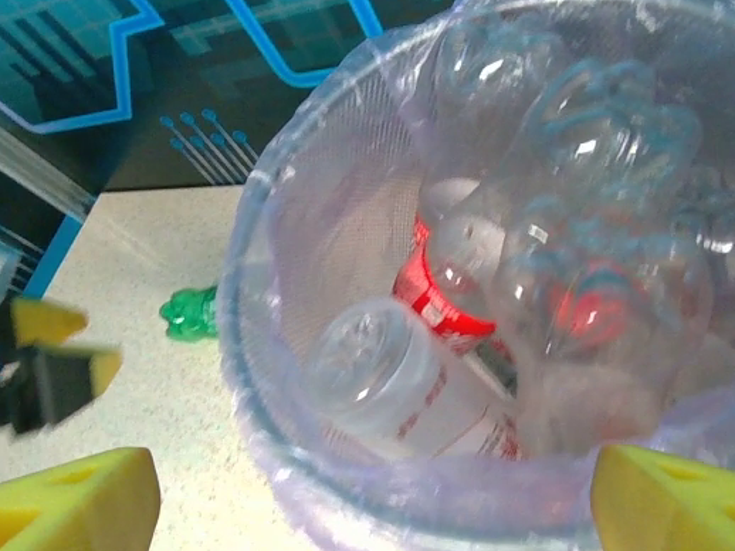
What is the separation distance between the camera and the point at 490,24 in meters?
0.287

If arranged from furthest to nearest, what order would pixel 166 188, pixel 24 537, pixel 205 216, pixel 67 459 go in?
1. pixel 166 188
2. pixel 205 216
3. pixel 67 459
4. pixel 24 537

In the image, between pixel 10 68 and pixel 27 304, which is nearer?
pixel 27 304

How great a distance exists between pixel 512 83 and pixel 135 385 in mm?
559

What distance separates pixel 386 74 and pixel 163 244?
22.10 inches

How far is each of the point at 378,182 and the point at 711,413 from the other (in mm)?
227

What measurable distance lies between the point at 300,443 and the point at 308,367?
0.203 feet

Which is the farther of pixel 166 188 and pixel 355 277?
pixel 166 188

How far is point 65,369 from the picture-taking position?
383mm

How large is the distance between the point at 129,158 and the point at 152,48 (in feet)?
0.833

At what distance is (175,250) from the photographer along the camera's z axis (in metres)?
0.758

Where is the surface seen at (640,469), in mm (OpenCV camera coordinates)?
(39, 28, 79)

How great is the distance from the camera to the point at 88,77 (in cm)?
65.2

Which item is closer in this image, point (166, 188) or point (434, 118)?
point (434, 118)

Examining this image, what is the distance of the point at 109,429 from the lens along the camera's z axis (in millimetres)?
649

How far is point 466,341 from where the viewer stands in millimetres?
294

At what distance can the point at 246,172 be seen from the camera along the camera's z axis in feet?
2.438

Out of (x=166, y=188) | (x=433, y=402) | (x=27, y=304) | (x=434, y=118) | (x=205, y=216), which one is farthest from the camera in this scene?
(x=166, y=188)

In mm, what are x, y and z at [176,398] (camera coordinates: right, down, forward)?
(-216, 139, 627)

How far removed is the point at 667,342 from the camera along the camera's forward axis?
217mm

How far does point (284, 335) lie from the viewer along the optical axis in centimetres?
26.9

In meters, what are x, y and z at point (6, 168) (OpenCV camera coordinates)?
(-0.559, -0.166, 0.847)

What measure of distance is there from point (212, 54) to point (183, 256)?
0.284m
